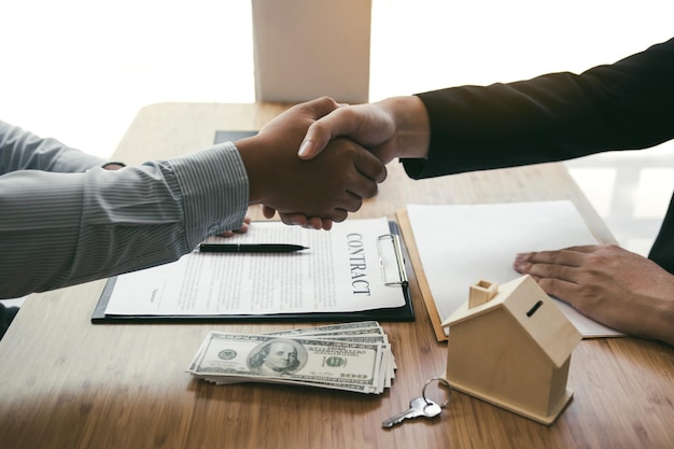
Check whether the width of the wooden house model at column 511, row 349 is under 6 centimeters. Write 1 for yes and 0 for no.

0

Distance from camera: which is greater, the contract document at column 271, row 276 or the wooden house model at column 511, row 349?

The contract document.

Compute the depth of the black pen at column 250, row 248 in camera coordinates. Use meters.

Approximately 1.129 meters.

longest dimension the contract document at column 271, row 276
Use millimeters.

Approximately 287 millimeters.

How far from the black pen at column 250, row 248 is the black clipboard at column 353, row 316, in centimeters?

Approximately 15.4 centimeters.

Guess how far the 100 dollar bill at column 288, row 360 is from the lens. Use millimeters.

Approximately 968 millimeters.

